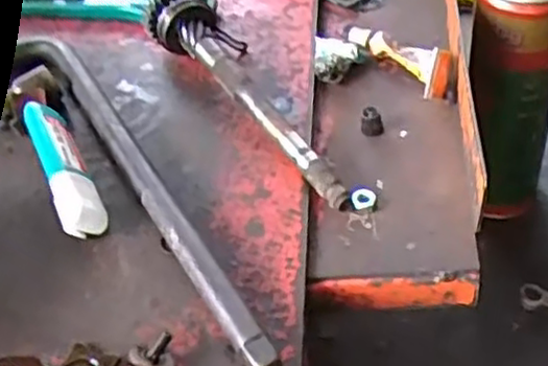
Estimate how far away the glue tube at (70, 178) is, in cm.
41.1
